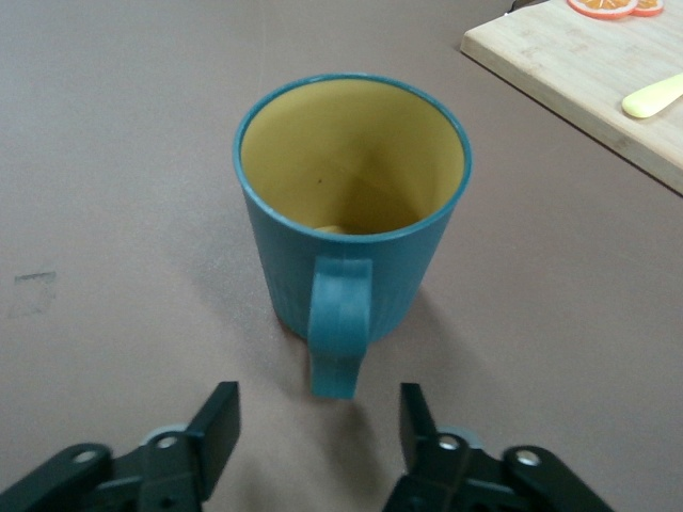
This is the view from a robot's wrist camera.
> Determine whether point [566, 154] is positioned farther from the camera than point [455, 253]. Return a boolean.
True
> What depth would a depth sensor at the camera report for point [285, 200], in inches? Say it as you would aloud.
Eight inches
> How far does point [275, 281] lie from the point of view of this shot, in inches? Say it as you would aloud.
Six inches
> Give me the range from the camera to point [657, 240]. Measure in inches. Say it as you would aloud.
Ten inches
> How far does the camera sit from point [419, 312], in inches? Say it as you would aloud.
Nine inches
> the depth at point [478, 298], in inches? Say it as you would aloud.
Nine inches
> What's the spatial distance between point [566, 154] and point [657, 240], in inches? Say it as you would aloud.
Three inches
